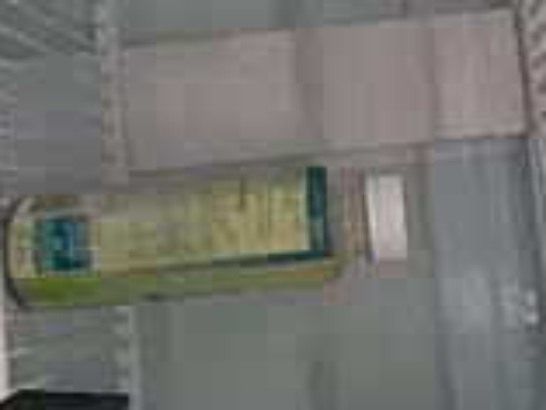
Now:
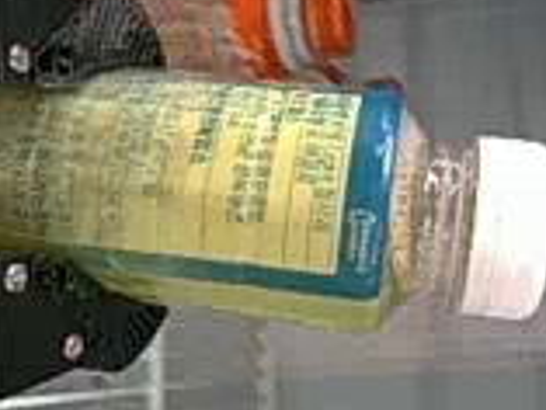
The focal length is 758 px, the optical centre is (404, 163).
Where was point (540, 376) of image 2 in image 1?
[416, 168]
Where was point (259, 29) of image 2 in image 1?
out of view
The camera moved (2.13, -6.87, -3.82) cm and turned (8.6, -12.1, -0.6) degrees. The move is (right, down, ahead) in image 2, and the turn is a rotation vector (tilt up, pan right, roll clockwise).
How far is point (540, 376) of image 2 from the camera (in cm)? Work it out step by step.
Same point in image 1: (416, 168)
Lens distortion: small
Without the rotation = (416, 168) rotated by (-8.6, 12.1, 0.6) degrees = (580, 286)
Disparity in y = 286 - 376 = -90 px
Pixels from centre = 286 - 163 = 123 px
Depth = (focal length × move down - pixels from centre × move ahead) / disparity = (758 × (-6.87) - 123 × (-3.82)) / (-90) = (-5207.46 - (-469.86)) / (-90) = -4737.6 / (-90) = 52.6 cm
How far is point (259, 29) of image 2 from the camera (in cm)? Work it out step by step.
Same point in image 1: out of view, so can't triangulate
Estimated depth ≈ 32.6 cm
